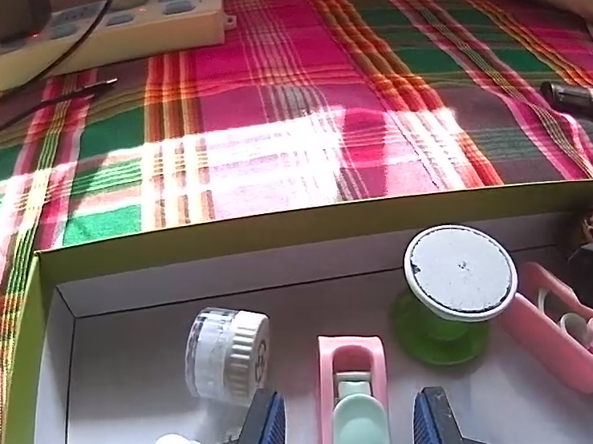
Operator: Quick one: is the grey round gadget near <461, 272> under 2 centimeters wide? Reply YES or NO.
Robot: NO
Operator: The power strip near <180, 16> — depth? (in centimetres)
Robot: 27.4 centimeters
Operator: Straight-line distance, the power strip near <180, 16> to the pink clip near <582, 349>? (in centimetres)
Robot: 29.4 centimeters
